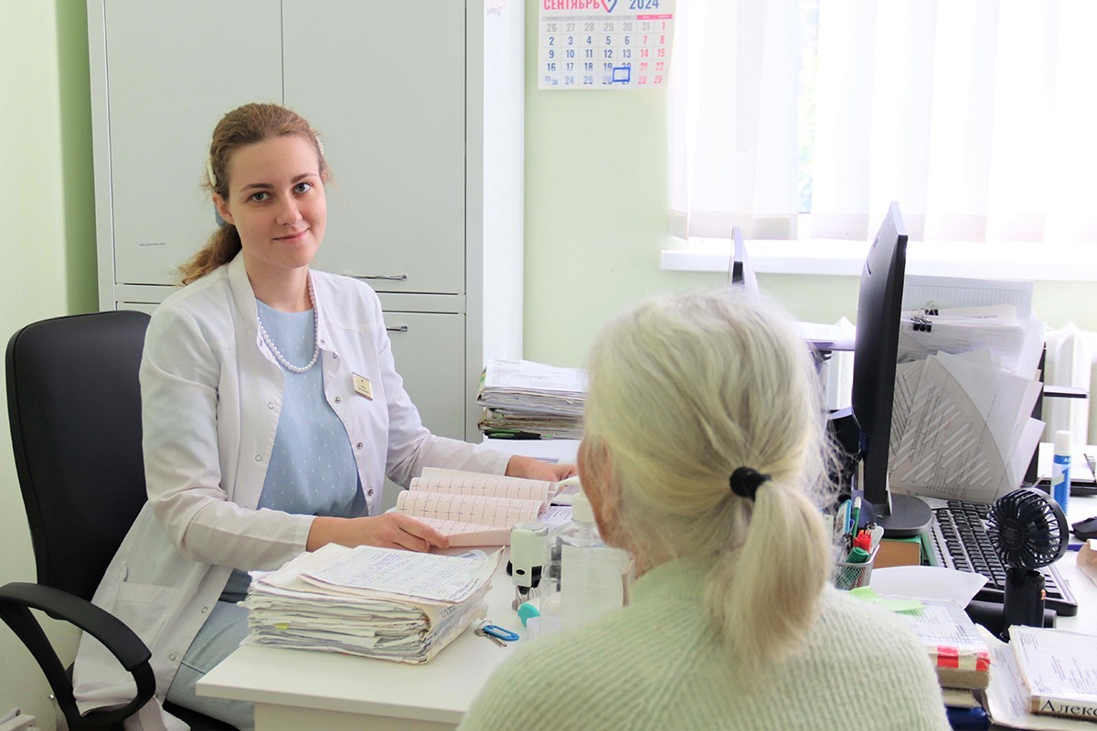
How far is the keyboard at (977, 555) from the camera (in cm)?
161.5
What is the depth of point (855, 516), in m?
1.48
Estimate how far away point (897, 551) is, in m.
1.60
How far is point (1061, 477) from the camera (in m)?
1.82
